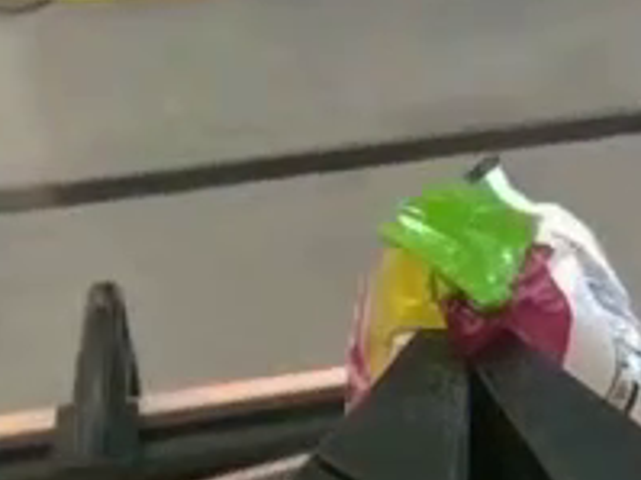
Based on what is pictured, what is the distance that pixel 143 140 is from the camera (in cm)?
217.0

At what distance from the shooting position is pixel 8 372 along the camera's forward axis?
1.66 metres

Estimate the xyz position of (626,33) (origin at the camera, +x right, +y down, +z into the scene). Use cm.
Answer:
(73.0, -49.1, 243.3)

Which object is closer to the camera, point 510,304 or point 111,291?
point 510,304

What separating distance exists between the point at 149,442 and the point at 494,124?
1.88m

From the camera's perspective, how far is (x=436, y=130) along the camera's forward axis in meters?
2.13

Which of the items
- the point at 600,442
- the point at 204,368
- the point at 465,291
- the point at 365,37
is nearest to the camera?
the point at 600,442

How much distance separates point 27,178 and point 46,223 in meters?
0.17

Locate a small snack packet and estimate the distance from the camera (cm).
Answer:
(507, 301), 10.6 cm

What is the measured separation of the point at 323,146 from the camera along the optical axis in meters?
2.11

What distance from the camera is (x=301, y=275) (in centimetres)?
180.4

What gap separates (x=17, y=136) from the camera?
7.231 feet

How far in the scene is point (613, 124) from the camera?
6.974 feet

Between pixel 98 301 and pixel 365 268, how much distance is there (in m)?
1.47

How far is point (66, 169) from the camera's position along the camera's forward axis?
2.10 meters

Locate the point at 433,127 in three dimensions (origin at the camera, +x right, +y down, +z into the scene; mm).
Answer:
(235, -234, 2146)

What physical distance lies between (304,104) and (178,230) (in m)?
0.48
